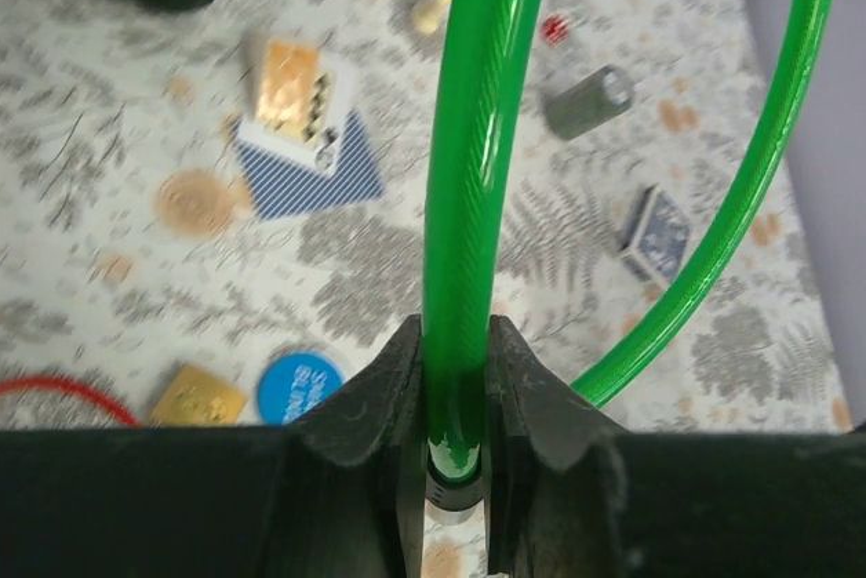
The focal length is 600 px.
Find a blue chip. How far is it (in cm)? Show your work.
Position in the image: (299, 378)
Opposite edges: (258, 408), (327, 362)
Size in pixels = √((327 - 258)² + (408 - 362)²) = 83 px
Real size ≈ 4.4 cm
Distance from the camera = focal length · real size / size in pixels = 600 · 4.4 / 83 = 31.8 cm
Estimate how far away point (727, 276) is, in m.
0.627
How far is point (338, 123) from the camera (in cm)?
39.0
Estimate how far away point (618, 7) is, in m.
0.632
